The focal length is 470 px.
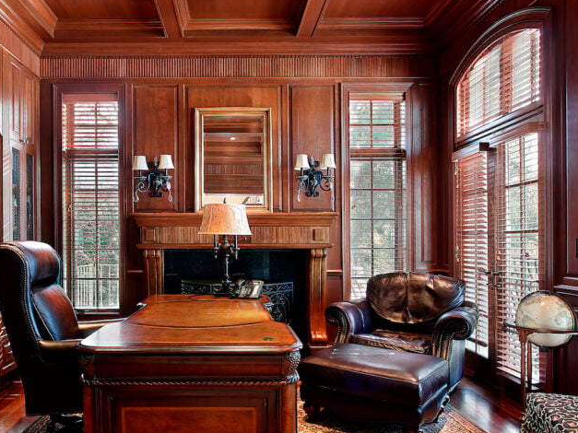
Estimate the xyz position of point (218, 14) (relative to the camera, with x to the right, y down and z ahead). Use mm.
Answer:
(-661, -1843, 4381)

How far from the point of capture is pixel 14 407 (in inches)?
122

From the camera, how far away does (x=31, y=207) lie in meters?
4.18

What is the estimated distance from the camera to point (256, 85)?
478cm

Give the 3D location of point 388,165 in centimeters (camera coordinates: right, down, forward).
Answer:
(100, -51, 506)

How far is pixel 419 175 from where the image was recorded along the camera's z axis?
498cm

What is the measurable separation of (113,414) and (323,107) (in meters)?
3.77

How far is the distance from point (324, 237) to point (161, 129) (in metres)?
1.92

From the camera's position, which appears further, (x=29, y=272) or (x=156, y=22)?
(x=156, y=22)

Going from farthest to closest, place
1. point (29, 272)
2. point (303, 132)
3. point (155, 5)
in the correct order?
1. point (303, 132)
2. point (155, 5)
3. point (29, 272)

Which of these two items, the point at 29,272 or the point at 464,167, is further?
the point at 464,167

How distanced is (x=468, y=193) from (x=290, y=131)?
5.69 feet

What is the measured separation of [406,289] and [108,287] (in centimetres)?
283

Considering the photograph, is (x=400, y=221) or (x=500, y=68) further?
(x=400, y=221)

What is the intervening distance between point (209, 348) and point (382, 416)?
1.46m

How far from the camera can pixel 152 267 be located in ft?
14.3

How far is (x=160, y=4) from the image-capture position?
387 cm

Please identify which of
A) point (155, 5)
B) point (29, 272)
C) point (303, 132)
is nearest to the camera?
point (29, 272)

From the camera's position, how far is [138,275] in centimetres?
448

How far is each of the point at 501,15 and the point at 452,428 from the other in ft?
10.4

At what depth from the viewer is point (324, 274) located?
4617 mm

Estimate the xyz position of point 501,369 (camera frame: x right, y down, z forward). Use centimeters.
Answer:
(164, 121, 385)

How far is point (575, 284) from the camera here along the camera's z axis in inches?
123
